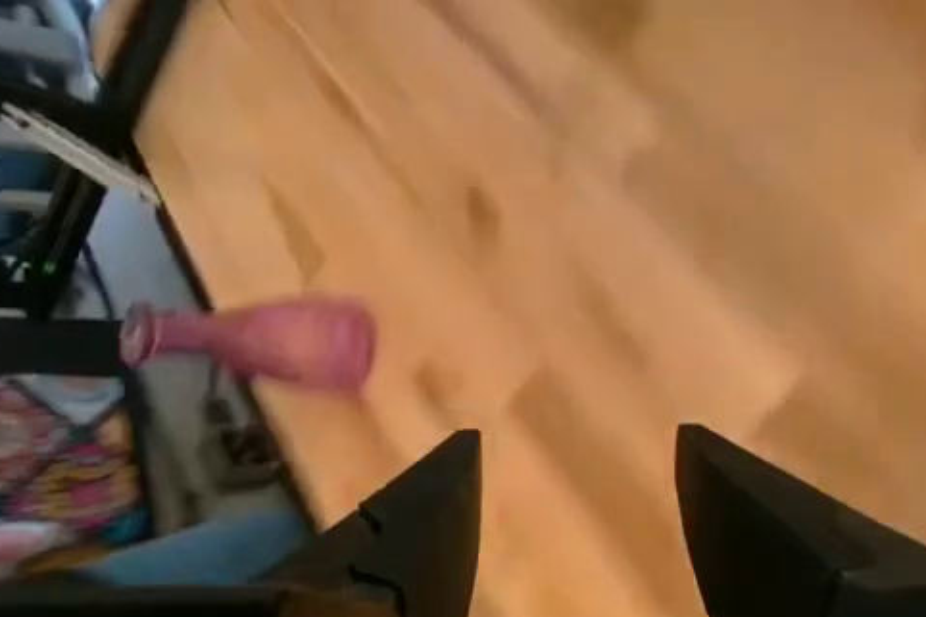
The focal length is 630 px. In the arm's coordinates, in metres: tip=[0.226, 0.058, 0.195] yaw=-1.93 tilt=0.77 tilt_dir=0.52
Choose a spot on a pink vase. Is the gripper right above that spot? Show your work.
Pink vase: pixel (260, 345)
Where the gripper would land: (831, 428)
Offset right in the picture ≈ -0.305 m
Offset up in the picture ≈ 0.048 m
Picture right, in the arm's axes = (cos(yaw), sin(yaw)) = (cos(-1.93), sin(-1.93)) = (-0.352, -0.936)
Picture up, in the arm's axes = (-sin(yaw), cos(yaw)) = (0.936, -0.352)
Move = offset right · picture right + offset up · picture up = -0.305 · (-0.352, -0.936) + 0.048 · (0.936, -0.352) = (0.152, 0.269) m
Target = tip + move = (0.226, 0.058) + (0.152, 0.269) = (0.378, 0.327) m
Length of the move = √(0.152² + 0.269²) = 0.309 m
Lined up (within 0.02 m)? 0.309 ≥ 0.02, so no
